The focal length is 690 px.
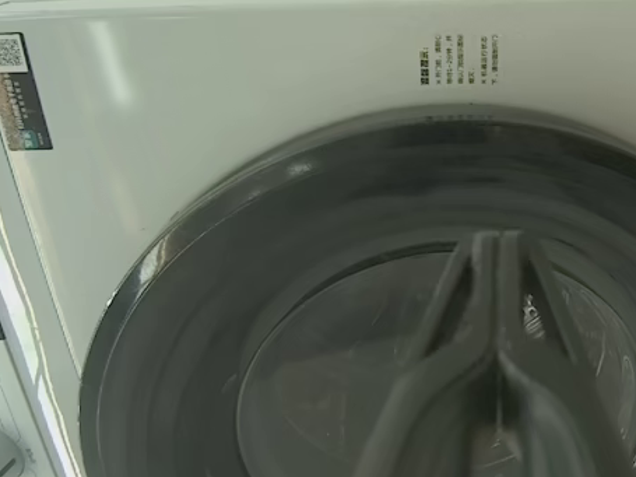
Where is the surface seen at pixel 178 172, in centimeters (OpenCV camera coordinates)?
(-8.0, -3.9, 45.7)

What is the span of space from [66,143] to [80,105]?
1.01 inches

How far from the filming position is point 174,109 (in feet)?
1.447

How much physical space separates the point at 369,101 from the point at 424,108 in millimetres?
33

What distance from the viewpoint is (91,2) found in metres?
0.456

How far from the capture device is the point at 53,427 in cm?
57.8

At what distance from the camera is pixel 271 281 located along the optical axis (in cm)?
45.5

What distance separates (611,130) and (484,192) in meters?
0.091

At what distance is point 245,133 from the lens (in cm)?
43.9

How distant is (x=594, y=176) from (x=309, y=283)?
0.632 feet

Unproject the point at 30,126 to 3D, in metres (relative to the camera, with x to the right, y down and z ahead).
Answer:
(-0.160, -0.065, 0.461)

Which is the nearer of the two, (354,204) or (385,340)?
(354,204)

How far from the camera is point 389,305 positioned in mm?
492

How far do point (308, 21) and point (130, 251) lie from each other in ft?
0.601

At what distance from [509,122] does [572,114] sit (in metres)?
0.051

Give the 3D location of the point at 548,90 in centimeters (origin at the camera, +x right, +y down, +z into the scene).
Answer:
(13.6, -9.1, 40.0)

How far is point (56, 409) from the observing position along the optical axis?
21.84 inches

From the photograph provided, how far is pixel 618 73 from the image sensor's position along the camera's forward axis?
1.280 feet

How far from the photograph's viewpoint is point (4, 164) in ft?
1.582
